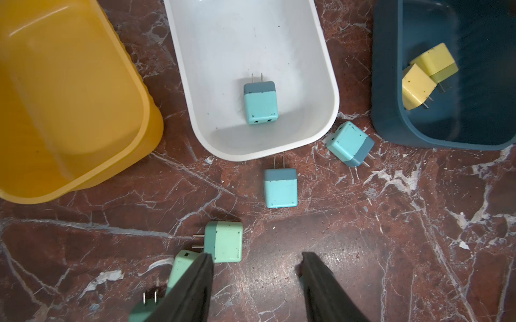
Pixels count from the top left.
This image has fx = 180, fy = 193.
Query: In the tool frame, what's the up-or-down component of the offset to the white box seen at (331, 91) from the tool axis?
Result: 0.060 m up
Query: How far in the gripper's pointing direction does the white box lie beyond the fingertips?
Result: approx. 0.152 m
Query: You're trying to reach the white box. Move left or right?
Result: right
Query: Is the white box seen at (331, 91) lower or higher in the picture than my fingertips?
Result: higher
